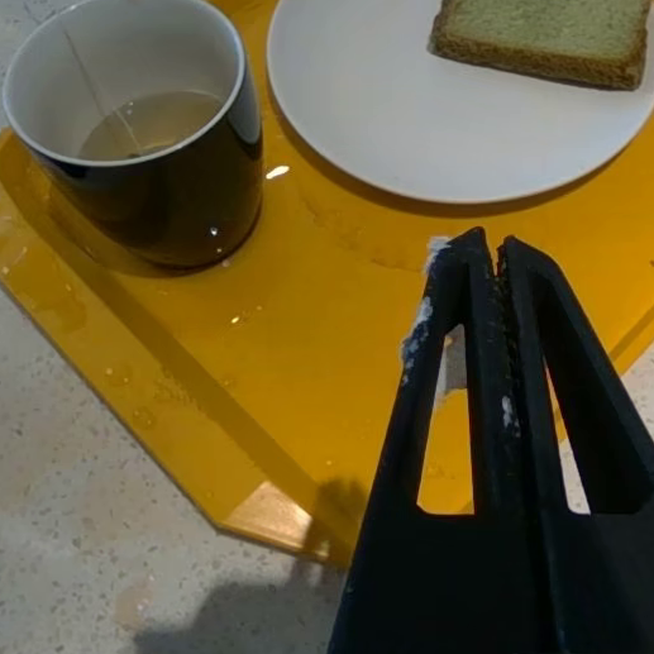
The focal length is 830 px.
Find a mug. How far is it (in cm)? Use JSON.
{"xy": [132, 44], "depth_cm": 33.9}
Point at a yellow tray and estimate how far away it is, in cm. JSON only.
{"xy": [239, 354], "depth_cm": 35.6}
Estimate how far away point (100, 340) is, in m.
0.332
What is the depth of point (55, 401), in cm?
34.8
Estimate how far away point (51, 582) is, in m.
0.311
